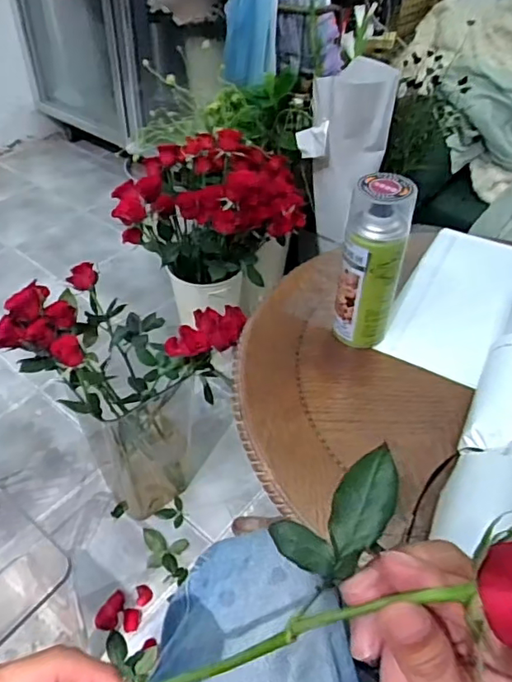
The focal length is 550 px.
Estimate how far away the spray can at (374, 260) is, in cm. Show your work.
Opposite edges: (390, 173), (354, 348)
Physical size ≈ 20.0 cm
Size in pixels = √((390 − 354)² + (348 − 173)²) = 179 px
Depth = focal length × physical size / size in pixels = 550 × 20.0 / 179 = 61.5 cm
